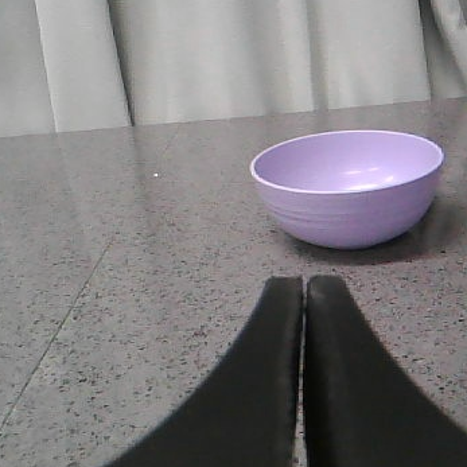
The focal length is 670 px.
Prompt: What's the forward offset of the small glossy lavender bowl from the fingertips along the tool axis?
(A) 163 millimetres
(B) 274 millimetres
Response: (B) 274 millimetres

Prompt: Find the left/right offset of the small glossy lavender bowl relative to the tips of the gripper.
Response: 11 millimetres to the right

